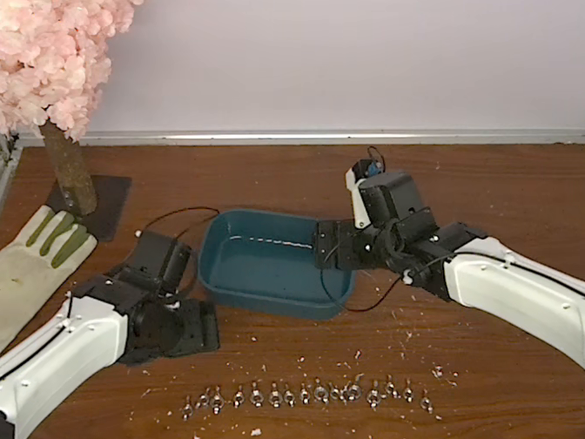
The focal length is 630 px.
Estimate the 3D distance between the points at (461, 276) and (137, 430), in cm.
51.2
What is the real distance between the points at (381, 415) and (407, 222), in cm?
32.9
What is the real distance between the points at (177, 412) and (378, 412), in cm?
28.5
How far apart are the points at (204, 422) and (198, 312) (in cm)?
18.5
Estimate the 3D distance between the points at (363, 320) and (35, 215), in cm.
59.3
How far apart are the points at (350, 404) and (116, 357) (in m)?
0.406
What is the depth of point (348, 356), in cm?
94.5
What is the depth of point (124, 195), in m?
1.153
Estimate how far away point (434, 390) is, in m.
0.907
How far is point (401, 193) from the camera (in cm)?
71.2
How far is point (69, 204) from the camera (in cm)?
108.6
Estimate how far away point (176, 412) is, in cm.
89.6
